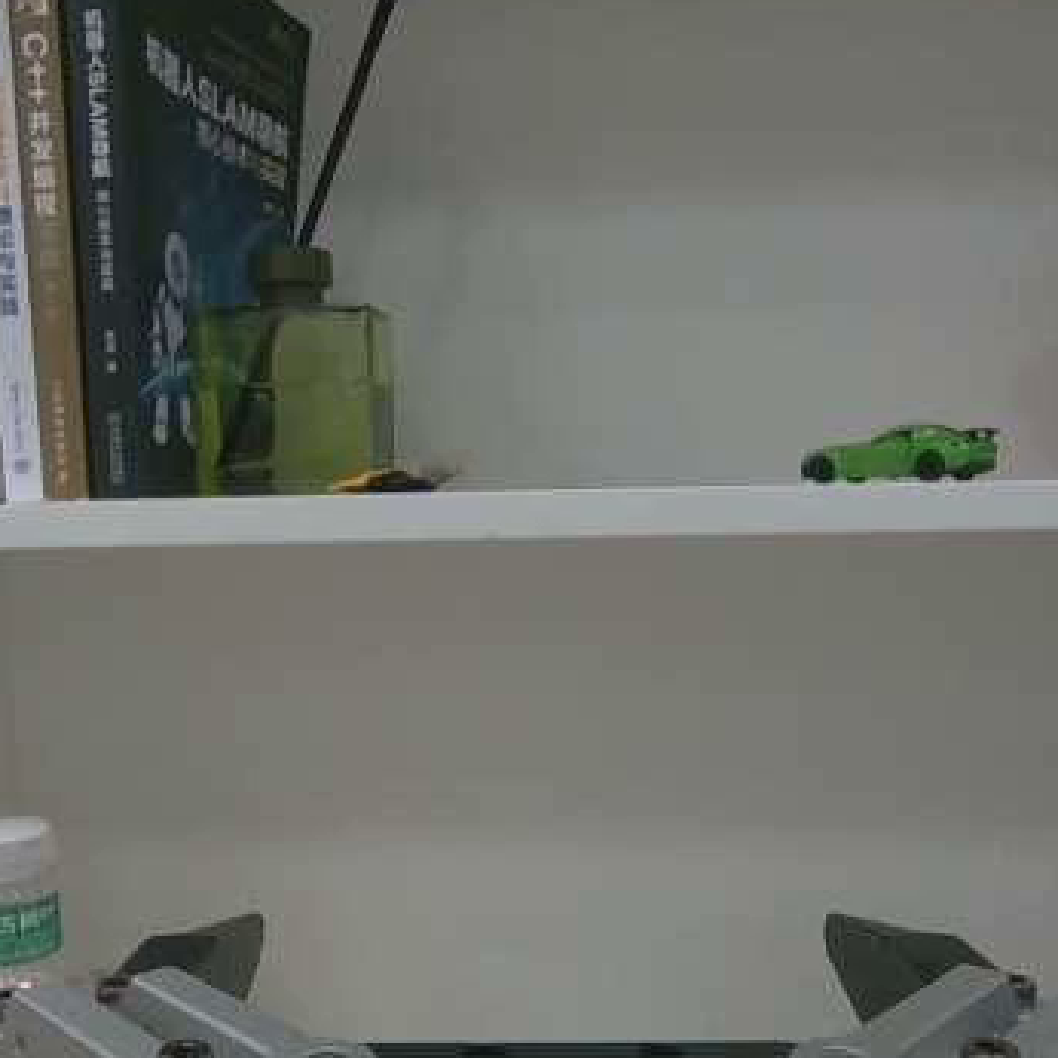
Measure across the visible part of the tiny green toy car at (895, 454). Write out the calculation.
Actual size ≈ 7.6 cm
Edges: (811, 454), (998, 454)
Size in pixels = 998 − 811 = 187 px
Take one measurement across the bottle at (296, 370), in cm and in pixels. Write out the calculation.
Actual size ≈ 9.1 cm
Edges: (200, 373), (390, 368)
Size in pixels = √((390 − 200)² + (373 − 368)²) = 190 px
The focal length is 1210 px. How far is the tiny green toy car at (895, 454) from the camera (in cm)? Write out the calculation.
Distance = focal length × actual size ÷ size in pixels = 1210 × 7.6 ÷ 187 = 49.2 cm
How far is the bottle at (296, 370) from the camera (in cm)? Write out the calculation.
Distance = focal length × actual size ÷ size in pixels = 1210 × 9.1 ÷ 190 = 58.0 cm
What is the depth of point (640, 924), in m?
0.721
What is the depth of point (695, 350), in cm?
67.2
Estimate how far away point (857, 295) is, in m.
0.661
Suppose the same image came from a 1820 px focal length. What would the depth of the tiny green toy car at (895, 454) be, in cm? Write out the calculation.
Distance = focal length × actual size ÷ size in pixels = 1820 × 7.6 ÷ 187 = 74.0 cm
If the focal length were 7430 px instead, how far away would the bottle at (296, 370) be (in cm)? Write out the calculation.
Distance = focal length × actual size ÷ size in pixels = 7430 × 9.1 ÷ 190 = 355.9 cm
